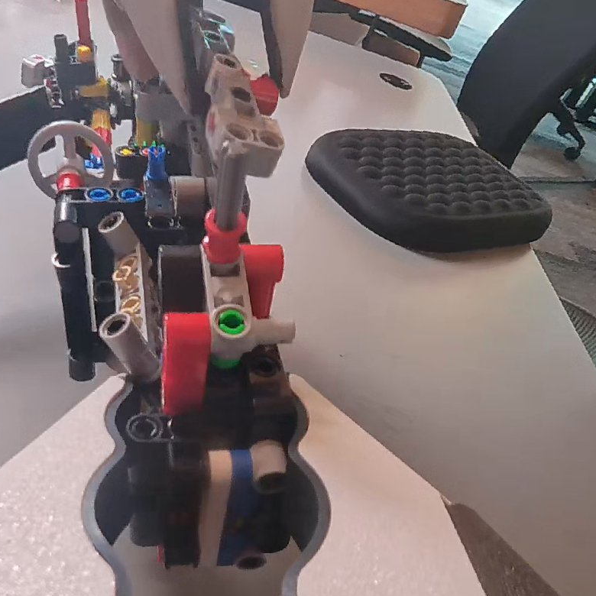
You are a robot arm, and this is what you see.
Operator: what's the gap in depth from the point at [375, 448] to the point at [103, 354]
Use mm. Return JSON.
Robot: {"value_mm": 64}
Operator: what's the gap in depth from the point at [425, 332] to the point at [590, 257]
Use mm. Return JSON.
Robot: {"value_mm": 2364}
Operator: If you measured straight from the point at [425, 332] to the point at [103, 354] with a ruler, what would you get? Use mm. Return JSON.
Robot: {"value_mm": 210}
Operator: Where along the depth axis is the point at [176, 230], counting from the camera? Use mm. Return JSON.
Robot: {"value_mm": 156}
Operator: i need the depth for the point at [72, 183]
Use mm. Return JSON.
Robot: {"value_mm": 170}
